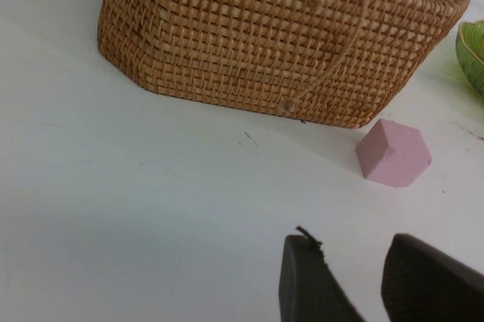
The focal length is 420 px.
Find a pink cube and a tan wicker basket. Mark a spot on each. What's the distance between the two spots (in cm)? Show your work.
Pink cube: at (395, 159), depth ~ 31.2 cm
Tan wicker basket: at (297, 51), depth ~ 30.4 cm
Gap in the image plane ~ 10.7 cm
Depth gap = 31.2 - 30.4 = 0.8 cm
Distance = sqrt(gap in the image plane**2 + depth gap**2) = sqrt(10.7**2 + 0.8**2) = 10.7 cm
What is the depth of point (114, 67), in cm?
33.4
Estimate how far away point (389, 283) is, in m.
0.115
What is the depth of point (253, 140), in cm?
32.2
